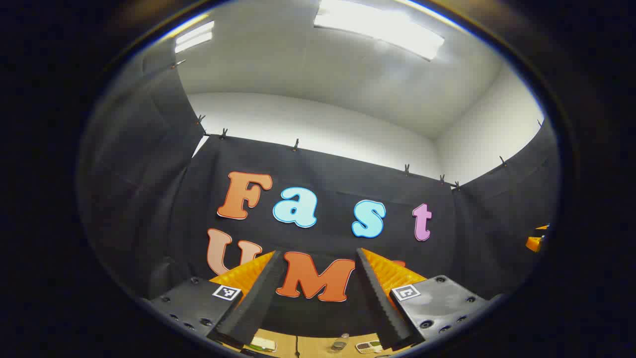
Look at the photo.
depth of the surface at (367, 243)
I'd estimate 22.1 in.
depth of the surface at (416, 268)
I'd estimate 18.1 in.
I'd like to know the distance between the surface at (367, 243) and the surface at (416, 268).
Close to 10.5 in.
